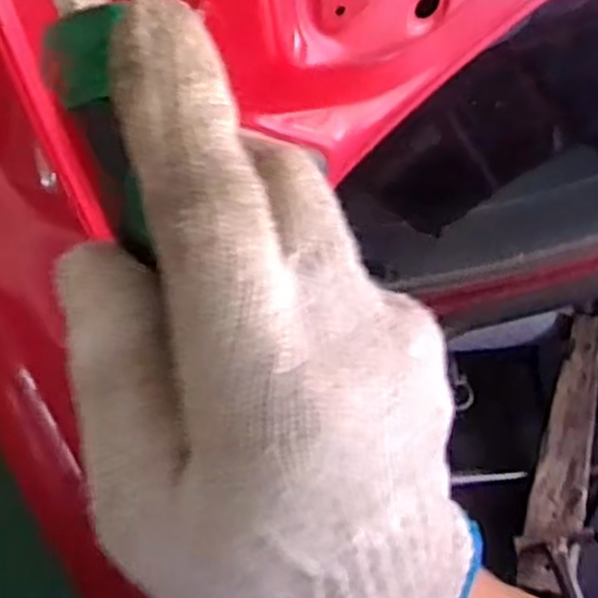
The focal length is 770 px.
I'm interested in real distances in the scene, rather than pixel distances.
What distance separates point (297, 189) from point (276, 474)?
0.07 meters

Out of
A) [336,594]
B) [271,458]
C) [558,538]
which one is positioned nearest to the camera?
[271,458]

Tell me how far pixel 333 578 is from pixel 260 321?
6.2 centimetres

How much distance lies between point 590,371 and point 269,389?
96.5 cm

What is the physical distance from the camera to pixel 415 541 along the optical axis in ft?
0.61

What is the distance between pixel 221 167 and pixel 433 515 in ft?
0.34

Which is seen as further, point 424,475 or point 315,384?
point 424,475

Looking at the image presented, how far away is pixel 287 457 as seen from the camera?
0.15m

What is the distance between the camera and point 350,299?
0.569 ft

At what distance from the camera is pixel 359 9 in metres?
0.36

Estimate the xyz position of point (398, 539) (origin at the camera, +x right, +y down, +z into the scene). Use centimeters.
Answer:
(2.3, 5.6, 18.2)

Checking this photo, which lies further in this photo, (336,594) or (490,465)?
(490,465)

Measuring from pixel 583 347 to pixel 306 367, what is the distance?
97.5 cm

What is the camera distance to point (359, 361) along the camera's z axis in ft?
0.55

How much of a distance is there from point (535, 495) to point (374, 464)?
91.2 centimetres

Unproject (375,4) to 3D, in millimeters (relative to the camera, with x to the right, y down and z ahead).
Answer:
(37, -144, 369)

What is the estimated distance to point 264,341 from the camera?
0.15m

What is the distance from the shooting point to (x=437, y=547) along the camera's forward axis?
0.20 m

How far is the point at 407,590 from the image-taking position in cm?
18.6

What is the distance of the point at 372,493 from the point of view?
0.563 feet

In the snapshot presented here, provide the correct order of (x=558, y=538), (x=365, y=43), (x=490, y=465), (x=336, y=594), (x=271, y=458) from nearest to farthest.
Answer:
(x=271, y=458)
(x=336, y=594)
(x=365, y=43)
(x=558, y=538)
(x=490, y=465)

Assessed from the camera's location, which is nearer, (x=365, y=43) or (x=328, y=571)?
(x=328, y=571)

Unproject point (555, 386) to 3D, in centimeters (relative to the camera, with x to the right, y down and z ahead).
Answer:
(35.1, 12.0, 105.1)
